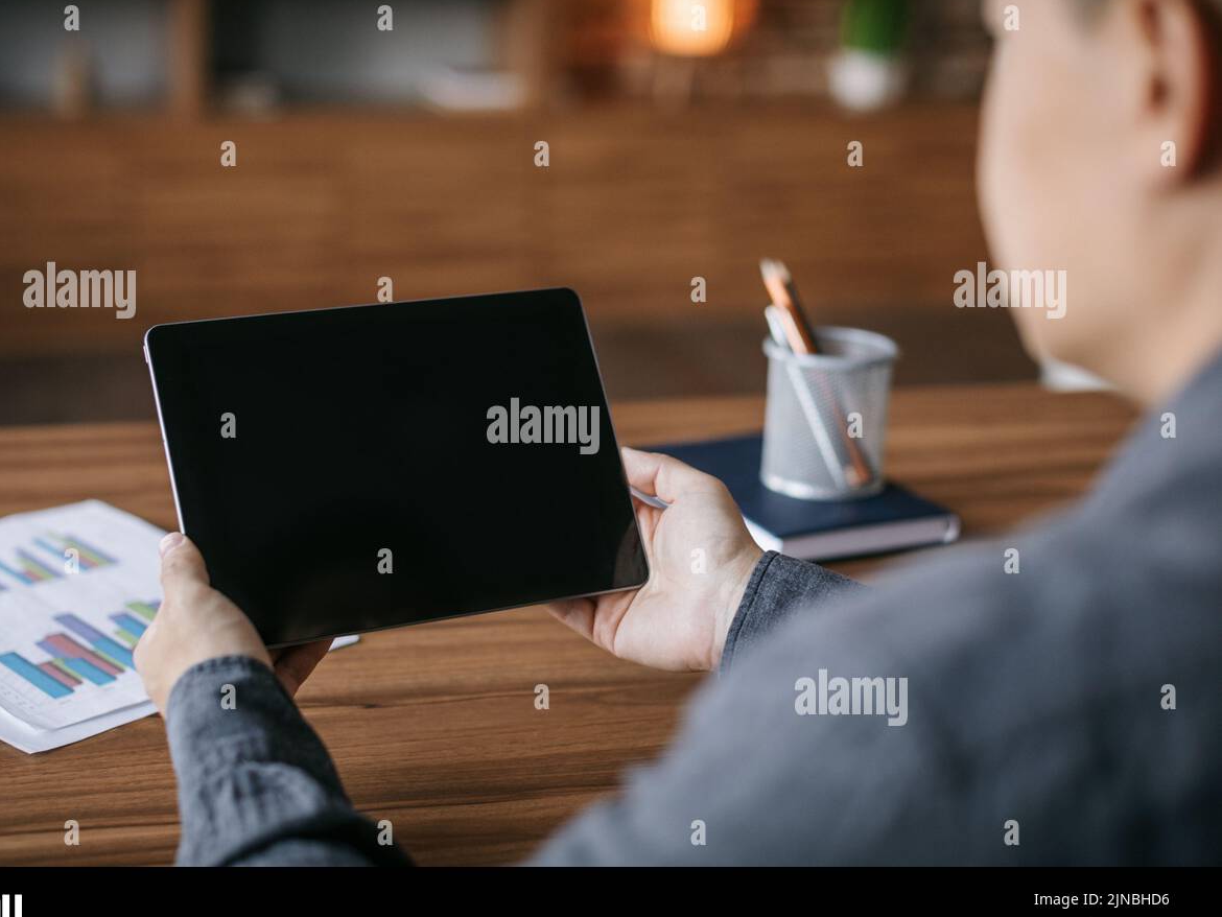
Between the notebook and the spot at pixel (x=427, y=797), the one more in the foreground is the spot at pixel (x=427, y=797).
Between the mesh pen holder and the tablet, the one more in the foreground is the tablet.
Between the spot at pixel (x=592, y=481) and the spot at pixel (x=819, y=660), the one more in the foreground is the spot at pixel (x=819, y=660).
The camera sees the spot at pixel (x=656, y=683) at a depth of 106.4 cm.
